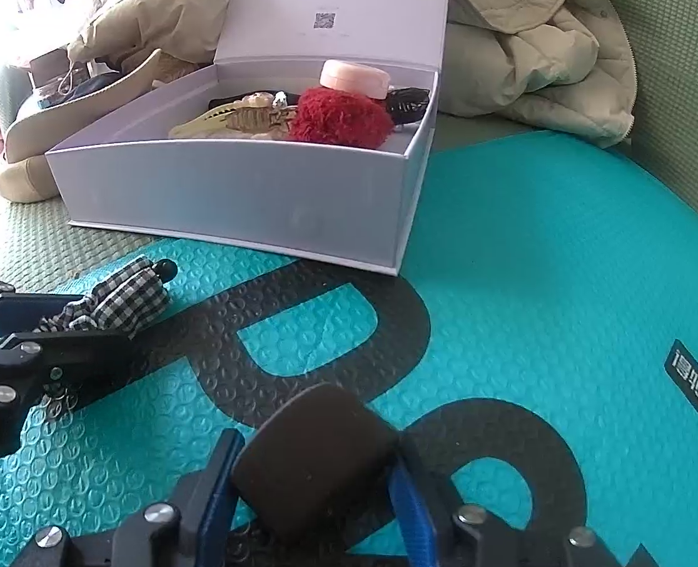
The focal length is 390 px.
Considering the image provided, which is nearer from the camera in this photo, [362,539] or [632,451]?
[362,539]

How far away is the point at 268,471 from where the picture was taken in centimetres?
8.4

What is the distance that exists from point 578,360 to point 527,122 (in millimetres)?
340

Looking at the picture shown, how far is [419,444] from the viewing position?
0.13 m

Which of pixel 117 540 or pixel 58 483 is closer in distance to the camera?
pixel 117 540

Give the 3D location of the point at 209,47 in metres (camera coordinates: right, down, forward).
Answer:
(-0.139, -0.260, 0.336)

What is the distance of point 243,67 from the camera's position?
1.106ft

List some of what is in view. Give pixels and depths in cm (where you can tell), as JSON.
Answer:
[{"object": "dark rolled band", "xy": [316, 462]}, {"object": "black-and-white checked scrunchie", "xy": [134, 287], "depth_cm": 14.0}, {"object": "open white box", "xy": [241, 194], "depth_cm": 17.4}]

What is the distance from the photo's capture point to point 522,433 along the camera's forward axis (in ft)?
0.42

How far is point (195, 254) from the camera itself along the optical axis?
0.621 feet

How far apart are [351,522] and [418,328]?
86 mm

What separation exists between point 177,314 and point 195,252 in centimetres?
4.3

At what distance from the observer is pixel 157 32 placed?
0.31 meters

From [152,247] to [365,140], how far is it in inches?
5.48

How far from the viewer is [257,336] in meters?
0.15

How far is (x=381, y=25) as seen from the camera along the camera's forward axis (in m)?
0.30

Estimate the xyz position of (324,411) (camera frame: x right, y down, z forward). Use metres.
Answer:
(-0.006, 0.032, 0.091)

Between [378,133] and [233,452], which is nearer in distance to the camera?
[233,452]
